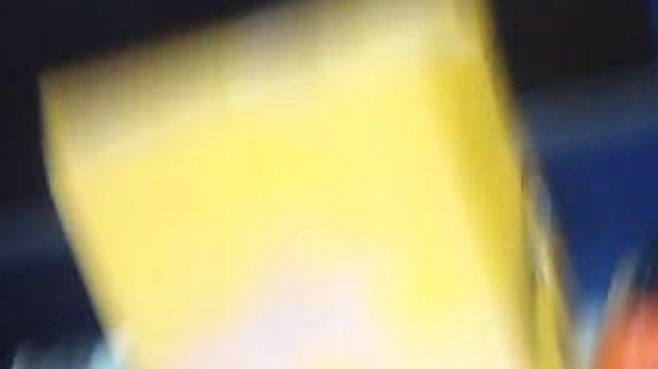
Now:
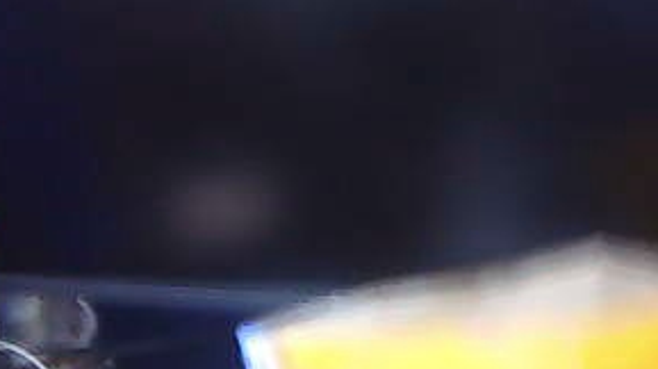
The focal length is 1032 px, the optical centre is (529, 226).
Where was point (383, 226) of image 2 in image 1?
hidden
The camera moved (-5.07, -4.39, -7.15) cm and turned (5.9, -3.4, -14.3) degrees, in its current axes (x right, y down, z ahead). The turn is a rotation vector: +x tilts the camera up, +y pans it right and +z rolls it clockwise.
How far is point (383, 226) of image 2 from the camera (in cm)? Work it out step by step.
Match in image 1: hidden, so can't triangulate
Depth by eye ~ 71.7 cm
